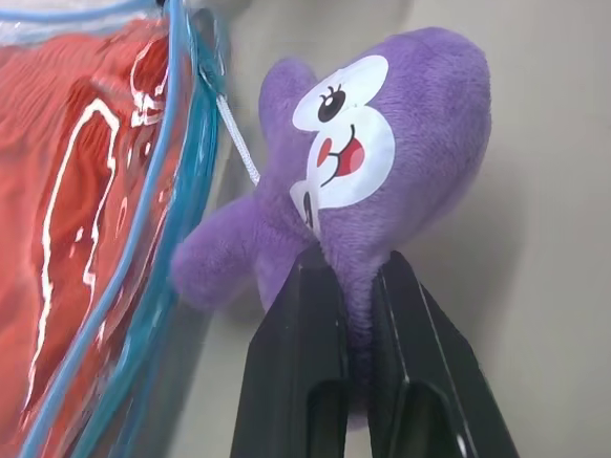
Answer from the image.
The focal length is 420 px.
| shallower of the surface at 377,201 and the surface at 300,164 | the surface at 377,201 |
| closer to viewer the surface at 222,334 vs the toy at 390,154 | the toy at 390,154 |
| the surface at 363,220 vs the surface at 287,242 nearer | the surface at 363,220 |
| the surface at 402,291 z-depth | 3 inches |
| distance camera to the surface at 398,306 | 3 inches |
